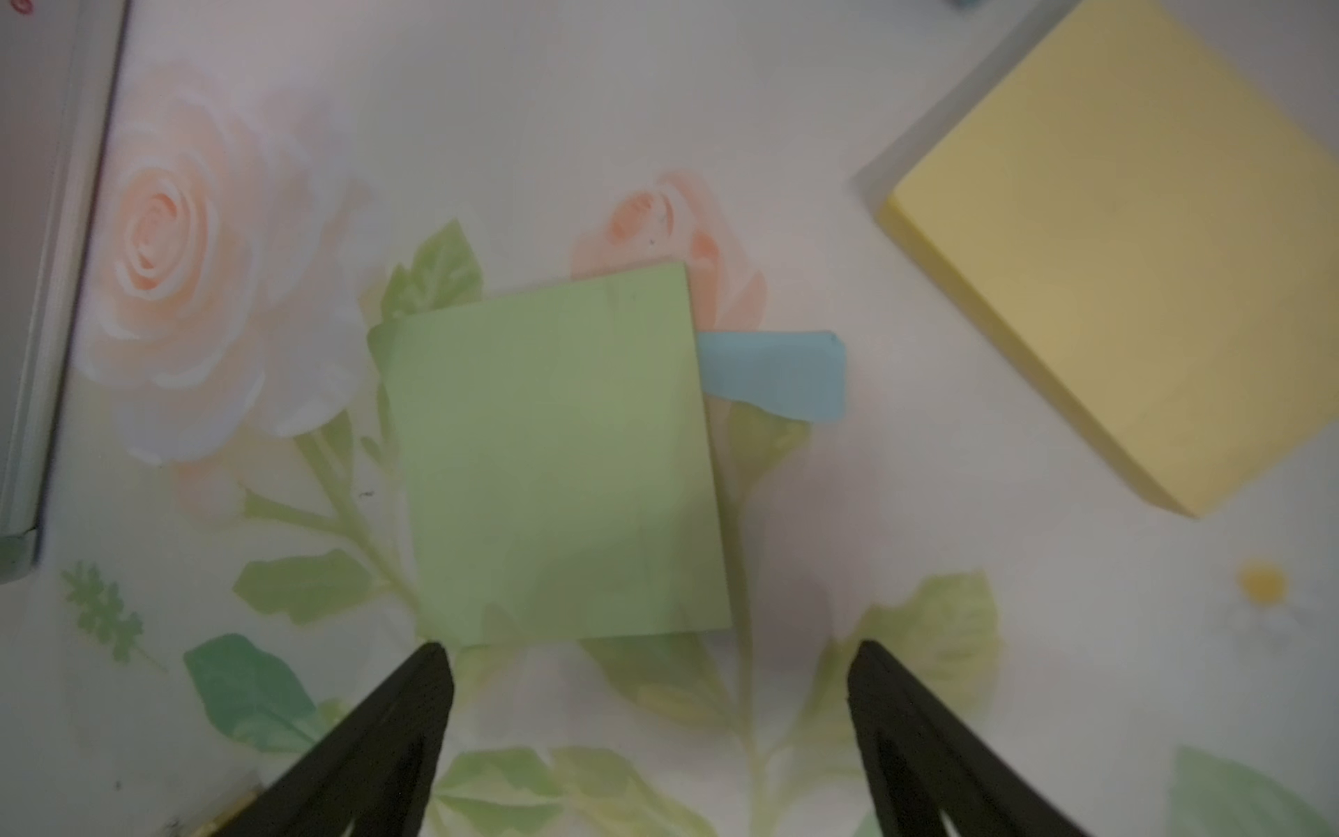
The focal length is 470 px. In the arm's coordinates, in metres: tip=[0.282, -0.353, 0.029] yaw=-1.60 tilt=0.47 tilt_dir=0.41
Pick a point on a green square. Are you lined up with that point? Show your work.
Green square: at (541, 388)
Going straight down, the gripper lands at: (674, 617)
Offset right in the picture ≈ -0.035 m
Offset up in the picture ≈ 0.054 m
Picture right, in the arm's axes = (cos(yaw), sin(yaw)) = (cos(-1.60), sin(-1.60)) = (-0.029, -1.000)
Picture up, in the arm's axes = (-sin(yaw), cos(yaw)) = (1.000, -0.029)
Move = offset right × picture right + offset up × picture up = -0.035 × (-0.029, -1.000) + 0.054 × (1.000, -0.029) = (0.055, 0.033) m
Target = tip + move = (0.282, -0.353) + (0.055, 0.033) = (0.337, -0.320) m
Distance to move = √(0.055² + 0.033²) = 0.064 m
Lined up (within 0.02 m)? 0.064 ≥ 0.02, so no
